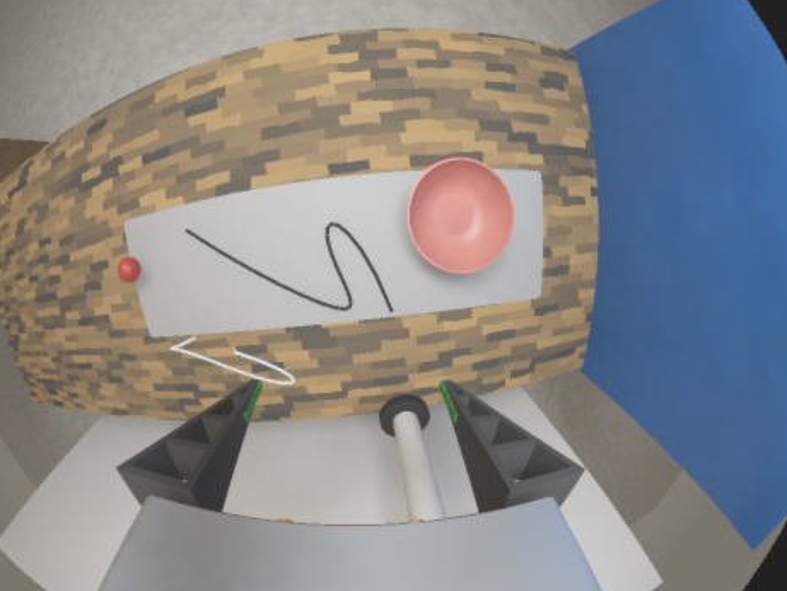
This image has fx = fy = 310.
gripper-frame in-plane TCP move to the bowl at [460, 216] ... right: 6.2 inches, up: 2.8 inches
TCP to point [453, 362] along tool axis ... 12.0 inches
the ball lateral position vs fingertips ... left: 14.0 inches
gap fingertips point [267, 106] ... 15.9 inches
distance, fingertips to point [432, 287] ... 13.1 inches
point [453, 362] left-right relation to gripper ... right
